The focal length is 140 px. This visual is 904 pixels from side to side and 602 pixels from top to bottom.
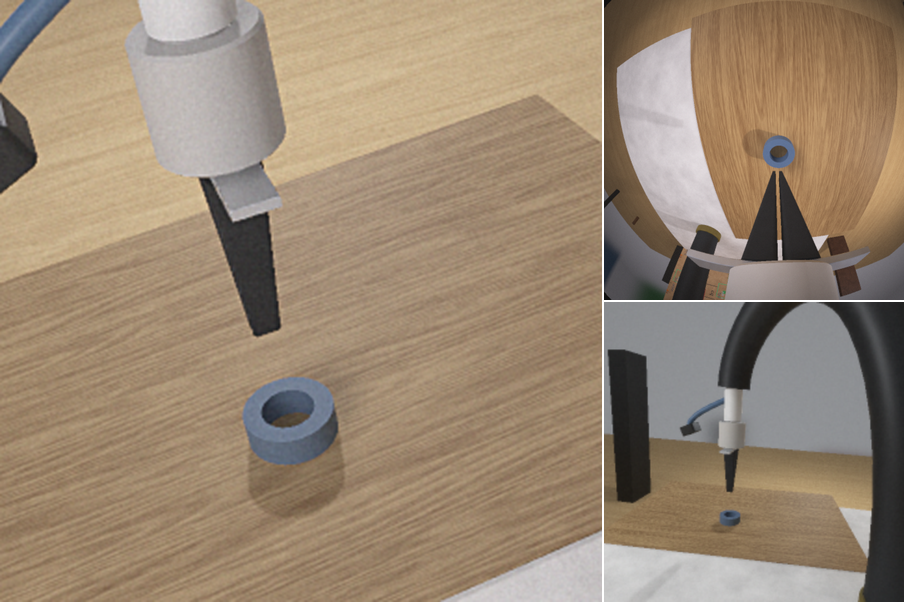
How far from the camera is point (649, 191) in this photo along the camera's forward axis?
1.229 ft

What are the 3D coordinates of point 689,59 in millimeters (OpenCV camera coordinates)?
(-125, -165, 198)

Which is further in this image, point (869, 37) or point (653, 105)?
point (653, 105)

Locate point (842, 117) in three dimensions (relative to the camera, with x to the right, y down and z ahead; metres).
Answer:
(0.155, -0.058, 0.202)

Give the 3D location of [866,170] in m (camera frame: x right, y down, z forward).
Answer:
(0.256, 0.048, 0.234)

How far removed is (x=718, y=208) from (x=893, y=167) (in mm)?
1547

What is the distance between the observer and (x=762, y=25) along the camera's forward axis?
0.159 meters

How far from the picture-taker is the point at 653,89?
22.9cm

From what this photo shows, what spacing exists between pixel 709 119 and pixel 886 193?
71.52 inches

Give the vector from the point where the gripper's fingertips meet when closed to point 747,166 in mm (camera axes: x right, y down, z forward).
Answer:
(-42, 1, 101)

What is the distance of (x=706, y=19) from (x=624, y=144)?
1.854 meters

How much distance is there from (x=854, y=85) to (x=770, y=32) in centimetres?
17.1

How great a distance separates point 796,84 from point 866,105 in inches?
5.59

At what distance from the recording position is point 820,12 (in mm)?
128

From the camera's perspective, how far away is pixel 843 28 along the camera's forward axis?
13.2 centimetres

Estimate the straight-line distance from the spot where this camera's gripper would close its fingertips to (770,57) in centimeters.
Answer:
17.9

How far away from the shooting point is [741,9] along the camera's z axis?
147mm

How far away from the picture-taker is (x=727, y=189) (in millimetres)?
302

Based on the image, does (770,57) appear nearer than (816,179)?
Yes

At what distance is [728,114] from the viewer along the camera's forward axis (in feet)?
0.758

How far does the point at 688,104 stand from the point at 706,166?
0.132 meters

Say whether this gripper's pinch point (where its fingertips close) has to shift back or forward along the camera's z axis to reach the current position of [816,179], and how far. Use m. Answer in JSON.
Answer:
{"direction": "forward", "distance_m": 0.092}

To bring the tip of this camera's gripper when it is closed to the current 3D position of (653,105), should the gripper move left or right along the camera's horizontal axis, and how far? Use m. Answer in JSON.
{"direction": "left", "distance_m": 0.264}

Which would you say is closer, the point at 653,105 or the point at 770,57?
the point at 770,57

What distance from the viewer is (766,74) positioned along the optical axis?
0.638ft
